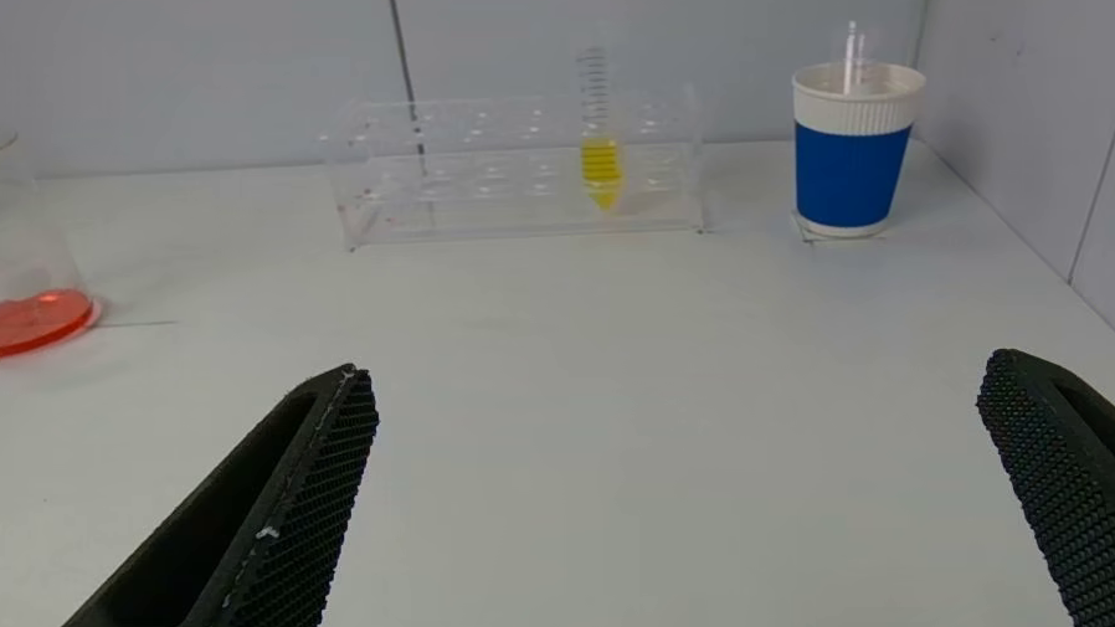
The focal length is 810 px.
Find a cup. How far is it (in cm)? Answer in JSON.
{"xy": [854, 103], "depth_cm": 45.1}
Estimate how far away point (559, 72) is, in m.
0.640
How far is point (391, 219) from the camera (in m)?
0.540
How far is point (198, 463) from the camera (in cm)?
35.8
